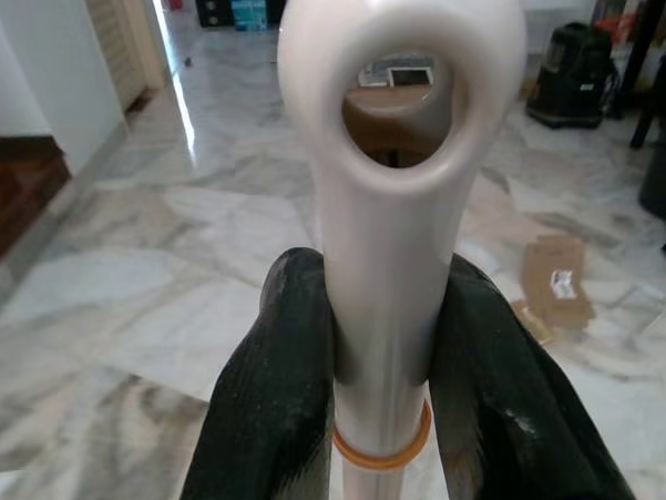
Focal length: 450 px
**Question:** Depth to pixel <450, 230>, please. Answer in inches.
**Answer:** roughly 3 in

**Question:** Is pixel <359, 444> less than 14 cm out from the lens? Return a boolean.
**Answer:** true

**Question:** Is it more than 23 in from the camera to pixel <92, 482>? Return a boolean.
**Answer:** true

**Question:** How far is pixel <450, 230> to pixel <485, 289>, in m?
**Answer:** roughly 0.02 m

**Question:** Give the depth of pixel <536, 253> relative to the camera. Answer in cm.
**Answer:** roughly 114 cm

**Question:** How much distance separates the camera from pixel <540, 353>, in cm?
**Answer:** roughly 8 cm

